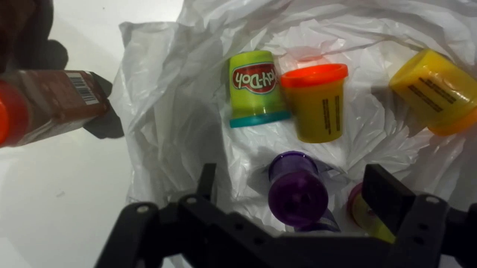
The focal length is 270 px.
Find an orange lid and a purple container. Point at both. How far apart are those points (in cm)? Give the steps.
Orange lid: at (308, 76), depth ≈ 19.8 cm
Purple container: at (297, 194), depth ≈ 20.4 cm
Gap in the image plane ≈ 8.7 cm
Depth gap = 20.4 - 19.8 = 0.6 cm
Distance = √(gap in the image plane² + depth gap²) = √(8.7² + 0.6²) = 8.7 cm
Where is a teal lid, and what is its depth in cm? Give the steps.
Location: (264, 118)
Edge pixels: (230, 124), (290, 114)
Size in the image = √((290 - 230)² + (124 - 114)²) = 61 px
Physical size ≈ 4.7 cm
Distance = focal length × physical size / size in the image = 270 × 4.7 / 61 = 20.8 cm
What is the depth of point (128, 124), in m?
0.162
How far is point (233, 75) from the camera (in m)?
0.214
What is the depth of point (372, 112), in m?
0.242
